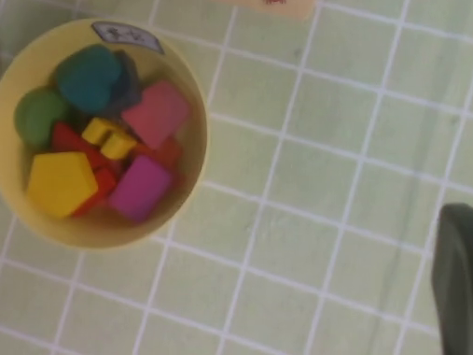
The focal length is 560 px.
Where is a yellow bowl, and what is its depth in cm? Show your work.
Position in the image: (102, 229)
Edge pixels: (97, 20), (97, 248)
Apparent size = 248 - 20 = 228 px
Real size ≈ 12.5 cm
Distance from the camera = focal length × real size / apparent size = 560 × 12.5 / 228 = 30.7 cm
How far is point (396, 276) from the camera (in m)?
0.323
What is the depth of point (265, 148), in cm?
33.7
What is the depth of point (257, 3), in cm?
34.0
